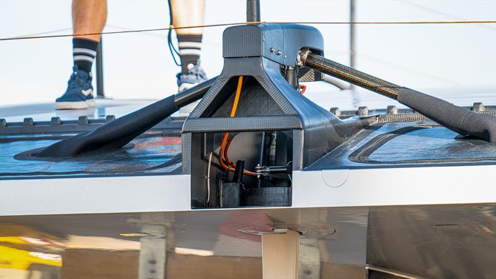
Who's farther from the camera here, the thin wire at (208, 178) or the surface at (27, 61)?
the surface at (27, 61)
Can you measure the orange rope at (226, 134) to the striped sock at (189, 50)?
1.26 m
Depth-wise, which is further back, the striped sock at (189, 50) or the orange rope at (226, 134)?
the striped sock
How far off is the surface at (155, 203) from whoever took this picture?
3.35 m
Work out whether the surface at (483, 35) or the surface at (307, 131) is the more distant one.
the surface at (483, 35)
